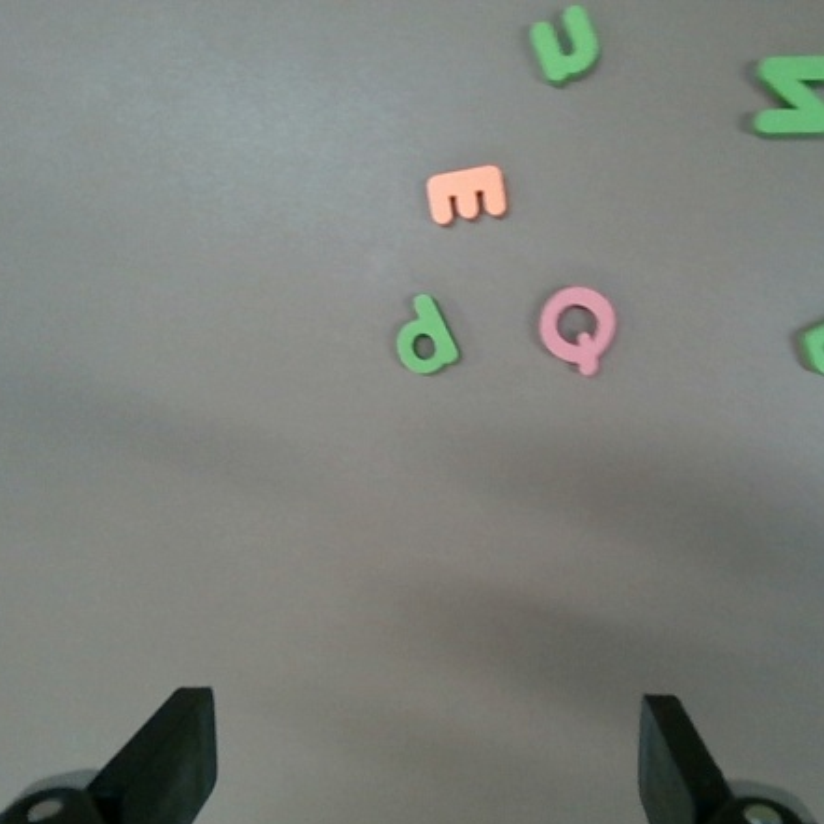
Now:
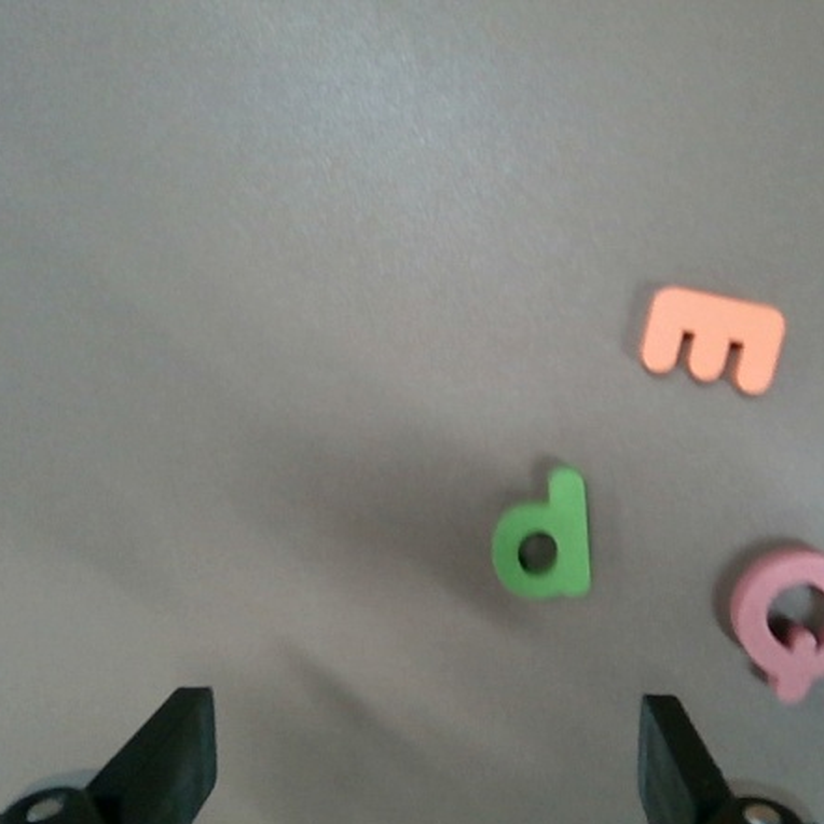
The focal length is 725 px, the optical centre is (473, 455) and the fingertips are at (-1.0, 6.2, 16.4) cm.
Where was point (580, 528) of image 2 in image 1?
[440, 324]
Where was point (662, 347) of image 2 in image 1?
[442, 209]
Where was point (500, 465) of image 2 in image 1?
[385, 305]
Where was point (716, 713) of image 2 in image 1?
[556, 398]
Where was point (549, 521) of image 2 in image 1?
[422, 326]
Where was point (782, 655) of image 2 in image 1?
[575, 350]
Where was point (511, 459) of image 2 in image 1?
[390, 300]
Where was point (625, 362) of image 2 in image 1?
[428, 225]
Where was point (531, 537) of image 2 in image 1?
[417, 339]
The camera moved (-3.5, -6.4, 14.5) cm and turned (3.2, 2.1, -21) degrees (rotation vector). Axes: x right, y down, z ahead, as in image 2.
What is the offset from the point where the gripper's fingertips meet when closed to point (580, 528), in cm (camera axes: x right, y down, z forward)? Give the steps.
Same point in image 1: (440, 324)
Lens distortion: small
With the camera's turn undone = (440, 324) rotated by (-3.2, -2.1, 21) degrees = (456, 357)
Parallax in y = 357 - 528 = -171 px
Pixels from centre = 357 - 455 = -98 px
Depth = (focal length × move down - pixels from centre × move ahead) / parallax = (725 × (-6.4) - (-98) × 14.5) / (-171) = (-4640 - (-1421)) / (-171) = -3219 / (-171) = 18.8 cm
Right of the camera = (x - centre x) × depth / focal length = (580 - 473) × 18.8 / 725 = 2.8 cm
Down from the camera = (y - centre y) × depth / focal length = (528 - 455) × 18.8 / 725 = 1.9 cm
From the fingertips = (right, down, depth) - fingertips = (2.8, 1.9, 18.8) - (-1.0, 6.2, 16.4) = (3.8, -4.3, 2.4) cm
Would the fingertips close on that exact spot? no
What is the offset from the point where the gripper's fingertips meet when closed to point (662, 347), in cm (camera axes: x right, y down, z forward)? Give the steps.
Same point in image 1: (442, 209)
Lens distortion: small
With the camera's turn undone = (442, 209) rotated by (-3.2, -2.1, 21) degrees = (498, 253)
Parallax in x = 498 - 662 = -164 px
Pixels from centre = 498 - 473 = 25 px
Depth = (focal length × move right - pixels from centre × move ahead) / parallax = (725 × (-3.5) - 25 × 14.5) / (-164) = (-2537.5 - 362.5) / (-164) = -2900 / (-164) = 17.7 cm
Right of the camera = (x - centre x) × depth / focal length = (662 - 473) × 17.7 / 725 = 4.6 cm
Down from the camera = (y - centre y) × depth / focal length = (347 - 455) × 17.7 / 725 = -2.6 cm
From the fingertips = (right, down, depth) - fingertips = (4.6, -2.6, 17.7) - (-1.0, 6.2, 16.4) = (5.6, -8.8, 1.3) cm
Would the fingertips close on that exact spot? no
